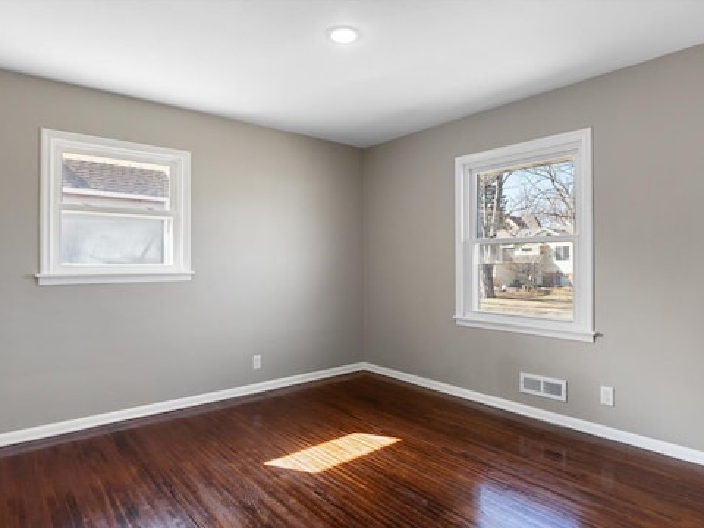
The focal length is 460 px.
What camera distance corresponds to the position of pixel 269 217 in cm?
448

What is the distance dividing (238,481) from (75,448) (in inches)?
49.9

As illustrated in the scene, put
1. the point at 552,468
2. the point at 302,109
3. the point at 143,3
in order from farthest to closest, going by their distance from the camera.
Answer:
the point at 302,109, the point at 552,468, the point at 143,3

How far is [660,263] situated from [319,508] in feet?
8.47

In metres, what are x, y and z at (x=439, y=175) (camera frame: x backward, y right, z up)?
(-4.41, 0.84, 0.85)

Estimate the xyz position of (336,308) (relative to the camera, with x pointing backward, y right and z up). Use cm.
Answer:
(-503, -17, -49)

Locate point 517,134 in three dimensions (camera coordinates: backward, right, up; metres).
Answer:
(-3.76, 1.35, 1.06)

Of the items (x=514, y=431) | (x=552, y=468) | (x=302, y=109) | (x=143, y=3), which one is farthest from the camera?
(x=302, y=109)

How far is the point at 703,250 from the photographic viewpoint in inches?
110

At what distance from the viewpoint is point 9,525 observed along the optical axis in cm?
216

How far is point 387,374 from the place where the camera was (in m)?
4.94

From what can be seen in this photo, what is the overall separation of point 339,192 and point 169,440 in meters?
2.98

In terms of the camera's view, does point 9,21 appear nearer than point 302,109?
Yes

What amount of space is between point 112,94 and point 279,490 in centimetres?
311

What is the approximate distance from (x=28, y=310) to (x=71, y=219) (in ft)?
2.33

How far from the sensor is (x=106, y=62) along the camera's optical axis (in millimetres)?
2986

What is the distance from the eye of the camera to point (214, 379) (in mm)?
4078

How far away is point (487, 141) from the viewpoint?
3977mm

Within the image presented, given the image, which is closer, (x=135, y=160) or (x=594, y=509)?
(x=594, y=509)

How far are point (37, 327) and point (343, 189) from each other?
311cm

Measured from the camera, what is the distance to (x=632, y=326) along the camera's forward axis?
311 cm

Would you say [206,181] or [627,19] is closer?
[627,19]

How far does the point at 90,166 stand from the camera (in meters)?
3.48
